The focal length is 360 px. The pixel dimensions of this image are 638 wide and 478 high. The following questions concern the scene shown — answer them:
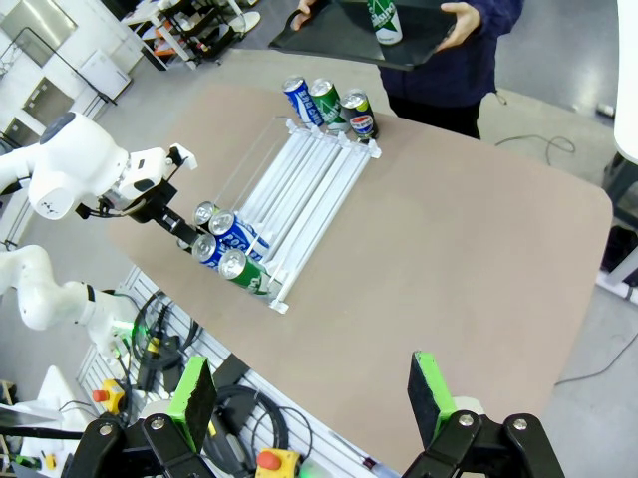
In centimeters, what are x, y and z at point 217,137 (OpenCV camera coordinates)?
(-28.2, -30.3, 93.8)

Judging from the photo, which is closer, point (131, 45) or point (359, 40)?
point (359, 40)

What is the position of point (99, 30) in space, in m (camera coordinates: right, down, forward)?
(-2.649, -2.609, 3.179)

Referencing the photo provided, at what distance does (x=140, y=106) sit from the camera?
10.320 feet

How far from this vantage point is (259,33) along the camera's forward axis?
2.821 metres

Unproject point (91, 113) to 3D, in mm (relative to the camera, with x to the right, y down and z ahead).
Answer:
(-2823, -1664, 3614)

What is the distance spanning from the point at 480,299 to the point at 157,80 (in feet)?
12.501

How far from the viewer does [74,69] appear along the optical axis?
3137 millimetres

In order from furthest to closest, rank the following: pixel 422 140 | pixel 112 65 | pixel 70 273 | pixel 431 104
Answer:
1. pixel 112 65
2. pixel 70 273
3. pixel 431 104
4. pixel 422 140

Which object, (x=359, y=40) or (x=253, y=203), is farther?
(x=253, y=203)

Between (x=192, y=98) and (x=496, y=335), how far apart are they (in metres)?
2.988

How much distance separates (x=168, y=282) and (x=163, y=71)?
3390mm

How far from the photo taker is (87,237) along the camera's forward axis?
2652 millimetres

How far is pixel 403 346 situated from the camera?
561mm

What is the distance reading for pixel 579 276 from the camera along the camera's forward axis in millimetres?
489

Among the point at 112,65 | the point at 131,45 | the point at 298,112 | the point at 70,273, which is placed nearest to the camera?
the point at 298,112

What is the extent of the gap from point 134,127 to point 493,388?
3.525 meters

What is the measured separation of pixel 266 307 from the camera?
2.234 ft

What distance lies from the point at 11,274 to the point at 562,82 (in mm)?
2534

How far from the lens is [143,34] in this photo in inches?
110.50

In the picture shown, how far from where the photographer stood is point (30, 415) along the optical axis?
71.2 cm

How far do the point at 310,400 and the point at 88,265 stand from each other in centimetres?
267.0
